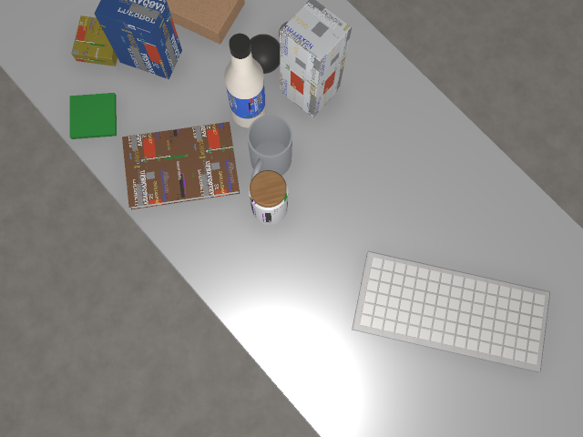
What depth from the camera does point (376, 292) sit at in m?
0.970

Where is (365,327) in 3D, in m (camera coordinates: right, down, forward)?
(0.118, 0.172, 0.957)

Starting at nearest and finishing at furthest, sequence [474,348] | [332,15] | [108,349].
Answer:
1. [332,15]
2. [474,348]
3. [108,349]

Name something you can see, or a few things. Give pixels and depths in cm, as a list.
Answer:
- keyboard (452,311): 96.2 cm
- box (141,34): 93.5 cm
- mug (270,142): 104.0 cm

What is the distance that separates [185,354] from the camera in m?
1.819

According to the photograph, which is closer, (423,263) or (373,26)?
(423,263)

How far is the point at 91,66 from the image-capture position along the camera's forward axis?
1.073 metres

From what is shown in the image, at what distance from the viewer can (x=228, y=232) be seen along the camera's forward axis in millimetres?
1005

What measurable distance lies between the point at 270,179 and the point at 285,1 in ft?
1.320

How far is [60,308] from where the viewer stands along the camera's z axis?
184.6 centimetres

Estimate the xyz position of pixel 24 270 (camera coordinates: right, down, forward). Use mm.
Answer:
(-829, 162, 1872)

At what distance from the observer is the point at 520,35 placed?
209.3 centimetres

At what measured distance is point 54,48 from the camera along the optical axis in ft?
3.545

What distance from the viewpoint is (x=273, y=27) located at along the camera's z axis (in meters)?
1.097

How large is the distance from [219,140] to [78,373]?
1.103 metres

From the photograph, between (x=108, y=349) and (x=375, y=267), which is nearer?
(x=375, y=267)

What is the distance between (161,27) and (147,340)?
1126mm

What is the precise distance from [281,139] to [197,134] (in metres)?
0.143
